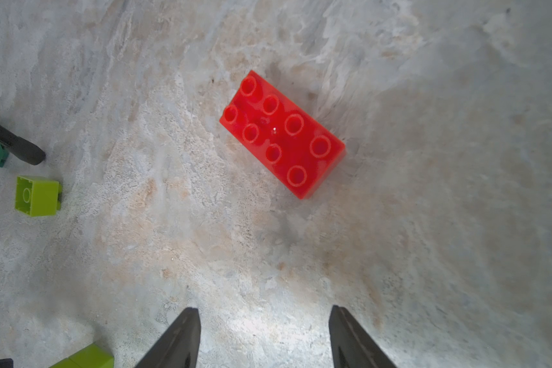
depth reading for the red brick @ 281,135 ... 4 in.
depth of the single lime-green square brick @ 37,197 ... 8 in.
